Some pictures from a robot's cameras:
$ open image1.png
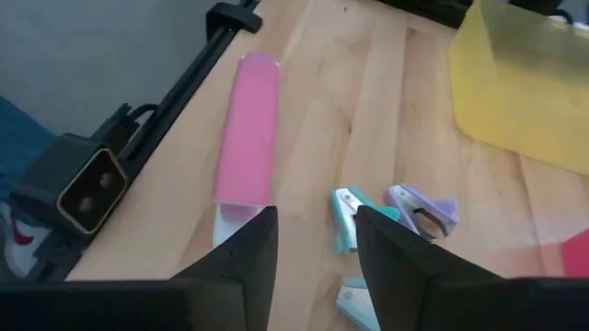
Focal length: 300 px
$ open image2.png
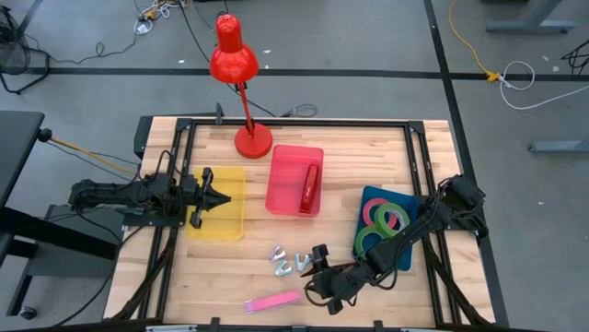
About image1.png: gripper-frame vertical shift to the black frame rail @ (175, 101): Up by 1.8 cm.
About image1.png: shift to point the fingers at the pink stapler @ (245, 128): Left by 3.7 cm / up by 1.6 cm.
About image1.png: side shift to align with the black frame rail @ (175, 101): Left by 11.5 cm.
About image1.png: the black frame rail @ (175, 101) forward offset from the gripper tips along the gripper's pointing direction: 17.2 cm.
